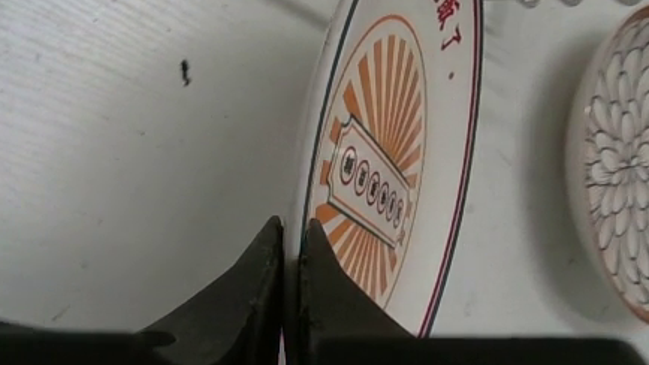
<question>Compute the distance along the gripper's forward axis from the finger tips to the white-backed round plate near (x=395, y=93). In cm, please. Format: JSON</question>
<answer>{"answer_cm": 6.2}</answer>
<question>need to line the fingers up with the white-backed round plate near (x=395, y=93), which way, left or right? Format: JSON</question>
<answer>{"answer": "right"}</answer>
